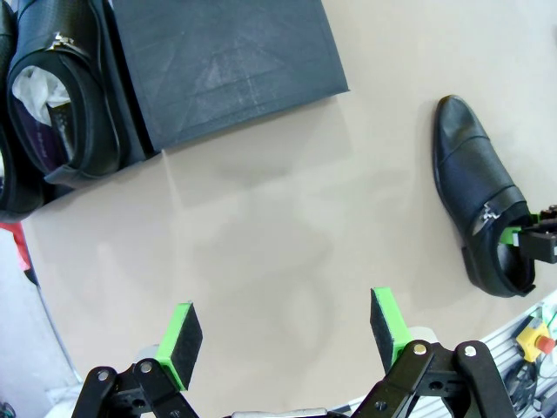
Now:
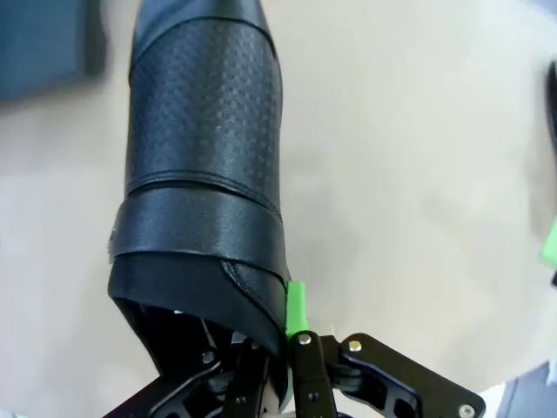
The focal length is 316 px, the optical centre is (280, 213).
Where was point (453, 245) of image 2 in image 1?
[546, 162]
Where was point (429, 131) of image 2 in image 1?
[516, 94]
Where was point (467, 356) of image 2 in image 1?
out of view
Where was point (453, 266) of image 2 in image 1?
[550, 176]
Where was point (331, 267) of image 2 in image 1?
hidden
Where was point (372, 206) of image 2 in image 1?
[504, 148]
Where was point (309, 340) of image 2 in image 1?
on the gripper
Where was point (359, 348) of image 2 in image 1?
on the gripper
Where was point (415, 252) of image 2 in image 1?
[530, 171]
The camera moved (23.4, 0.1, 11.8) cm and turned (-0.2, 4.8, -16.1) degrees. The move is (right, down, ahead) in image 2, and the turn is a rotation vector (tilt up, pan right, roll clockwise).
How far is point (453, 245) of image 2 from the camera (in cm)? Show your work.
Same point in image 1: (546, 162)
Lens distortion: too large to triangulate
Depth ~ 31.8 cm
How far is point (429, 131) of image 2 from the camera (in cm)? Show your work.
Same point in image 1: (516, 94)
Lens distortion: too large to triangulate
Depth ~ 30.2 cm
